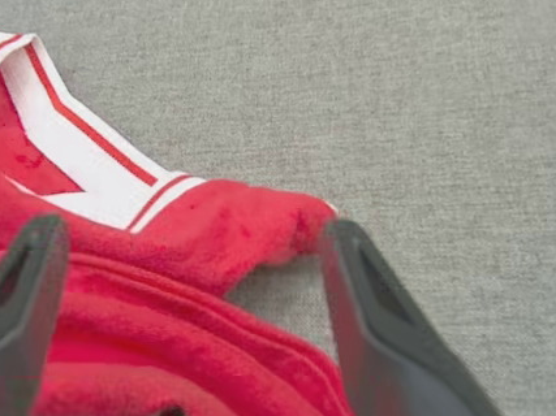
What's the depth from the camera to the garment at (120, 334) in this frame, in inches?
5.9
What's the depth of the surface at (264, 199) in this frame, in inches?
7.2
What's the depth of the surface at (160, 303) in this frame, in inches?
6.2
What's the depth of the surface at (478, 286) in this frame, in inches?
7.4
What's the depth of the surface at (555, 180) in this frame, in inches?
7.9
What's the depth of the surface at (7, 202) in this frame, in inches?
6.1
